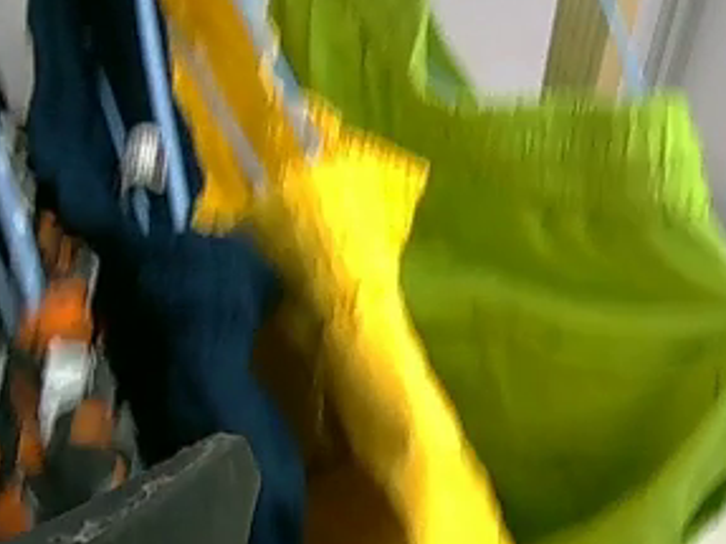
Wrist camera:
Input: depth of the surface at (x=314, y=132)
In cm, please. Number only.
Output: 42
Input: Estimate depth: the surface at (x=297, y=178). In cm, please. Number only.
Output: 33
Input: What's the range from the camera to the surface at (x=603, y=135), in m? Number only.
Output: 0.38
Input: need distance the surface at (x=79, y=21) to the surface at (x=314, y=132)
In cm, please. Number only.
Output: 12
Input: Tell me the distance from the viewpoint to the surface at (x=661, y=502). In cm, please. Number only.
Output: 41
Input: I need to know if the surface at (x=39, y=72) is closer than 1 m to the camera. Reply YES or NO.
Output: YES
